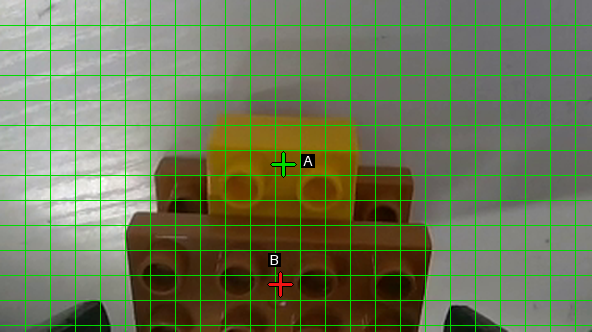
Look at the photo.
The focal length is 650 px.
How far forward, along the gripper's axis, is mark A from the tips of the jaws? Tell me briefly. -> 16 mm in the pointing direction.
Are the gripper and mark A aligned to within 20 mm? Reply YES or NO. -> NO
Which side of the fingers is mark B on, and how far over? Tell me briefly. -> That's 2 mm to the right.
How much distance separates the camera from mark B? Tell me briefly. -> Roughly 137 mm from the viewpoint.
